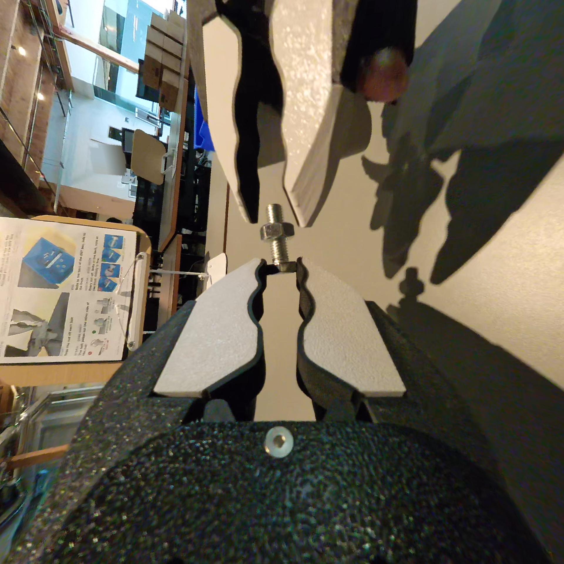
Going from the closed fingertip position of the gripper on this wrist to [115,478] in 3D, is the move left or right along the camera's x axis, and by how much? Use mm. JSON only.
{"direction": "left", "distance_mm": 31}

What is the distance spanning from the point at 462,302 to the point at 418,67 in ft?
0.616

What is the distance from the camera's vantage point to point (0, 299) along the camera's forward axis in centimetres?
45.4

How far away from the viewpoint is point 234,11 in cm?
10.6

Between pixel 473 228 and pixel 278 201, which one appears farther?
pixel 278 201

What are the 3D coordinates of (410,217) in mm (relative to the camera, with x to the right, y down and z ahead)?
(99, -50, 183)

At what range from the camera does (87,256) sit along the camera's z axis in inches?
19.85

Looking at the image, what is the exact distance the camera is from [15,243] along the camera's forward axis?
471 millimetres

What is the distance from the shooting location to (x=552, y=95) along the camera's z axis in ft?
0.406

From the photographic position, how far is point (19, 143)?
4.656 metres

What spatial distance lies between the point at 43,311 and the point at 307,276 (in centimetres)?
60.5

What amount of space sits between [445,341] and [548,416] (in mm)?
53

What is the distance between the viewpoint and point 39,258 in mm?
479

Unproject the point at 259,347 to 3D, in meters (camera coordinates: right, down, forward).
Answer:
(-0.007, 0.021, 0.076)

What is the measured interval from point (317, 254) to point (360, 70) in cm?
18.9

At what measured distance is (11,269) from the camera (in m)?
0.464

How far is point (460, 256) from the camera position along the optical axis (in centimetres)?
15.2

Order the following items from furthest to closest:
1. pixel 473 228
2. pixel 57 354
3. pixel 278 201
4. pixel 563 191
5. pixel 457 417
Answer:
pixel 57 354, pixel 278 201, pixel 473 228, pixel 563 191, pixel 457 417

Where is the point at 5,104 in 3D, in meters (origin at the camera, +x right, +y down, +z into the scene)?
(-5.183, -3.319, 4.430)

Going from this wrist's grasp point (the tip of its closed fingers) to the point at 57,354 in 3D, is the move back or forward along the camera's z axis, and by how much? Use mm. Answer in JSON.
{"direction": "forward", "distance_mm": 324}

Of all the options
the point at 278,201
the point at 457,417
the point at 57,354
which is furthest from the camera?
the point at 57,354

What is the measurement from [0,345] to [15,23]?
305.32 inches

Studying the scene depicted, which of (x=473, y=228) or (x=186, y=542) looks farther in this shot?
(x=473, y=228)

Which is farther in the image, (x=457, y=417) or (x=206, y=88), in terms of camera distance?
(x=206, y=88)

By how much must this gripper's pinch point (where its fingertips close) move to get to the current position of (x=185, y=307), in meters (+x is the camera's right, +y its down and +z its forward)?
(-0.038, 0.020, -0.052)

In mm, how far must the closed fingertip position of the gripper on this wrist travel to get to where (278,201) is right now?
242

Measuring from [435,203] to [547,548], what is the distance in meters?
0.191
